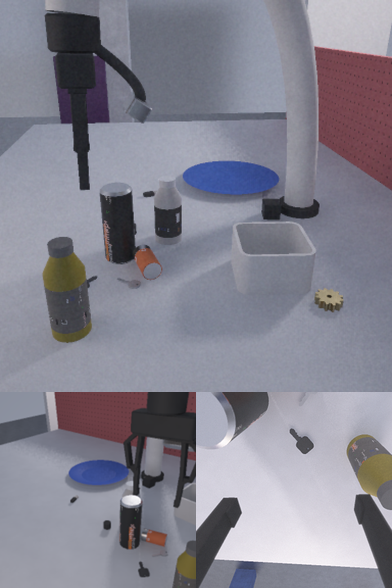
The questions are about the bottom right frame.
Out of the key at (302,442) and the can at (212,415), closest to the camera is the can.
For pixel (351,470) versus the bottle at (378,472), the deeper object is pixel (351,470).
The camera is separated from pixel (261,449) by 285 mm.
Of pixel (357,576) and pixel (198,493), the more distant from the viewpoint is pixel (357,576).
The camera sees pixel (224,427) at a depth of 135 mm.
